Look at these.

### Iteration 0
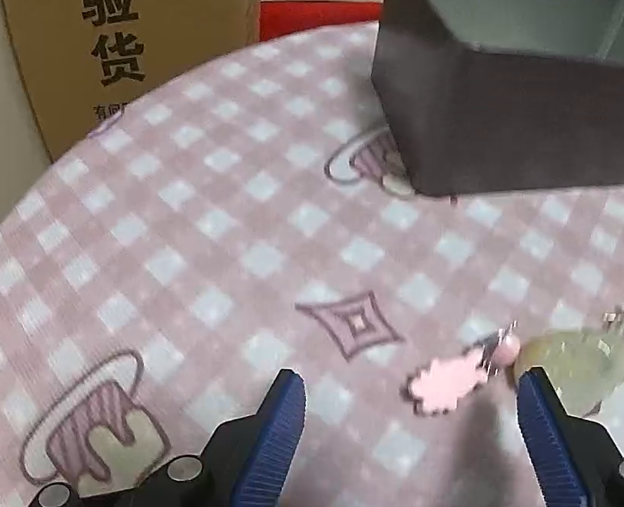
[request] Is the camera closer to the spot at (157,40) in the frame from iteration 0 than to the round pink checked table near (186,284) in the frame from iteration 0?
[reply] no
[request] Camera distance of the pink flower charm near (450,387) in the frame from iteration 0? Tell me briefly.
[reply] Around 13.5 cm.

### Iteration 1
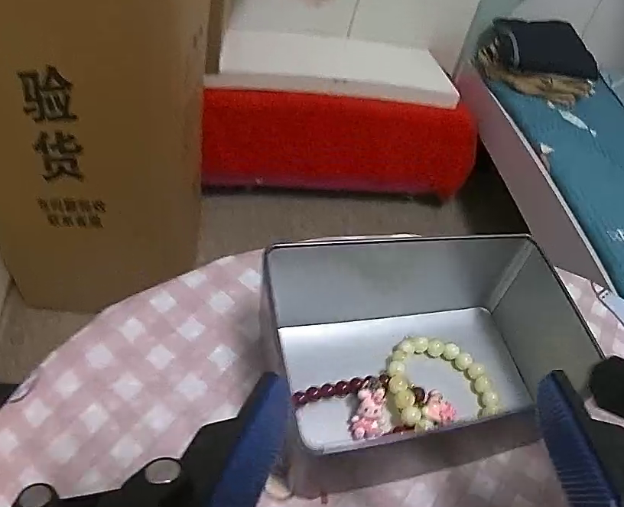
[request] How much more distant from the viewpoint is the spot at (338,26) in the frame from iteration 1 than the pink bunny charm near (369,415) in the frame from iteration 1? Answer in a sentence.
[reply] Depth difference is 113.4 cm.
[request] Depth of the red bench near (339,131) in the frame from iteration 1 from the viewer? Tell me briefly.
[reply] Around 121.0 cm.

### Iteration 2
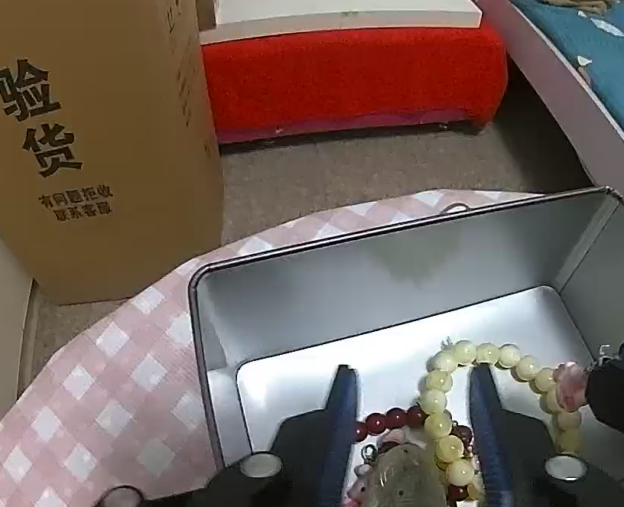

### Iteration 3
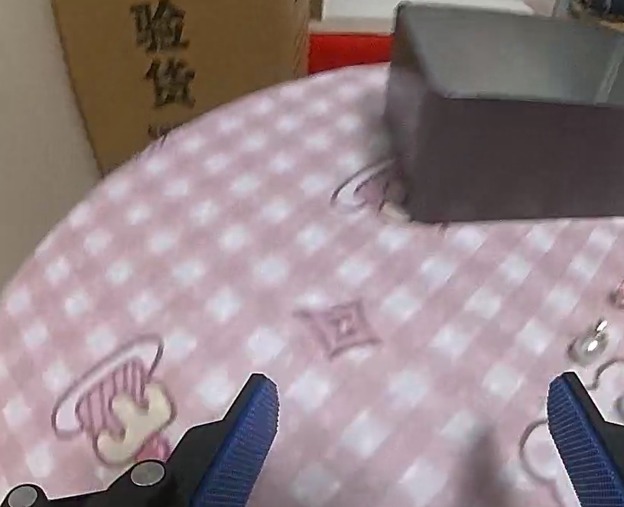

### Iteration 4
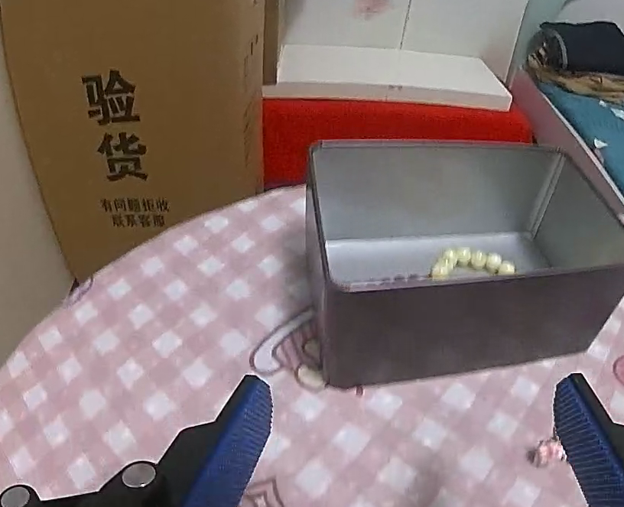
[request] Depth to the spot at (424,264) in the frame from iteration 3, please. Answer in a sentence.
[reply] The depth is 19.4 cm.

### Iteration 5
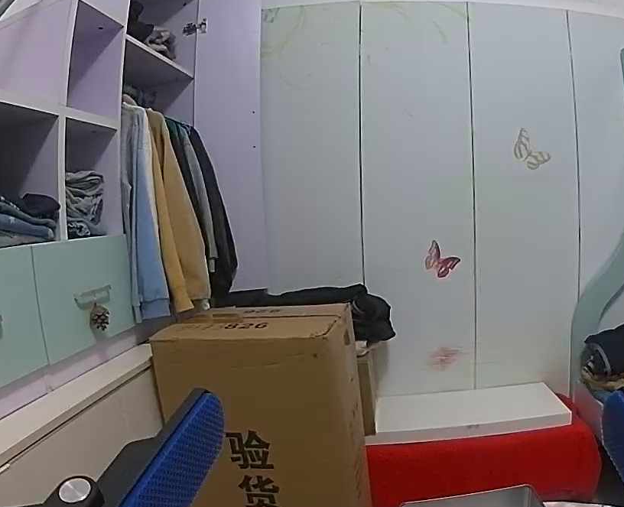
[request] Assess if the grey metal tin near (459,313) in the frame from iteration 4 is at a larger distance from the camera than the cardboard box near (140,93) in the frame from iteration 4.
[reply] no
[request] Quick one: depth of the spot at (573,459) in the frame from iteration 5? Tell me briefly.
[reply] Around 126.5 cm.
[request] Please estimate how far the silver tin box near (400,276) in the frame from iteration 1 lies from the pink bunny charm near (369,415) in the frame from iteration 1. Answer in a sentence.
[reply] My estimate is 7.3 cm.
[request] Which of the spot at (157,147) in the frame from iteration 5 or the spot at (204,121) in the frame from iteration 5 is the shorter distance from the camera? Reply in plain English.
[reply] The spot at (157,147) in the frame from iteration 5, by the look of it.
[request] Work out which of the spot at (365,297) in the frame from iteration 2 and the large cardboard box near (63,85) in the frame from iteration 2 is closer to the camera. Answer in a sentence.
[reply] The spot at (365,297) in the frame from iteration 2 is the nearer one.
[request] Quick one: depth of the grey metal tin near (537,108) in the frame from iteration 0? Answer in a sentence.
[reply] It's 14.9 cm away.
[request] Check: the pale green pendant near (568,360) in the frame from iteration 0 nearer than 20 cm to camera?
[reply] yes
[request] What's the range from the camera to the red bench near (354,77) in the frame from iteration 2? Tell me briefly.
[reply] Somewhere near 109.6 cm.
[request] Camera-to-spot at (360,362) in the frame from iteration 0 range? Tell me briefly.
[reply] 14.1 cm from the camera.
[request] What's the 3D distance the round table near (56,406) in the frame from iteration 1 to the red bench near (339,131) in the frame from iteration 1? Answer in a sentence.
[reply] I'd say 109.3 cm.
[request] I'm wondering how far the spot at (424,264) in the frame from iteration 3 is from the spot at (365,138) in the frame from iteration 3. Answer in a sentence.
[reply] That's roughly 9.0 cm.
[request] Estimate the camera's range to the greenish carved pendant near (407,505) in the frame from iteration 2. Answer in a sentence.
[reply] The depth is 13.2 cm.
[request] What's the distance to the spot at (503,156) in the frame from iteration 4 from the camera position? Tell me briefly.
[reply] About 23.8 cm.
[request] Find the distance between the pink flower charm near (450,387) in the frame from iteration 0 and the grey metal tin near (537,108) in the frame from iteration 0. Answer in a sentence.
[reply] I'd say 10.2 cm.
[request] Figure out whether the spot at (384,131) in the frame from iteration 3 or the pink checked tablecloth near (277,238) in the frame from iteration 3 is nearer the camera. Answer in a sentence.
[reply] The pink checked tablecloth near (277,238) in the frame from iteration 3 is closer.
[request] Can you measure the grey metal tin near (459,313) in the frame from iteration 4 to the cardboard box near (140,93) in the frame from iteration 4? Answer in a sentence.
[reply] I get 73.8 cm.
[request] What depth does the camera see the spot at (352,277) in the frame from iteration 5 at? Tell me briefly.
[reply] Maybe 171.4 cm.
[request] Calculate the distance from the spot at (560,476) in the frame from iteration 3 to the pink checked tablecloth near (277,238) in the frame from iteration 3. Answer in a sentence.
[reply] It's about 14.7 cm.
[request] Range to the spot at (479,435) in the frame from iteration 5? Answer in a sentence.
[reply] Its depth is about 135.4 cm.
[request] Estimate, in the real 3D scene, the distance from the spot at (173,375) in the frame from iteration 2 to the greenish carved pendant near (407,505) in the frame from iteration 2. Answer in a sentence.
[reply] It's about 10.4 cm.
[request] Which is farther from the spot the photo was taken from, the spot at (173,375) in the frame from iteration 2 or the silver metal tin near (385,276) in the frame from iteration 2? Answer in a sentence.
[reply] The spot at (173,375) in the frame from iteration 2 is more distant.
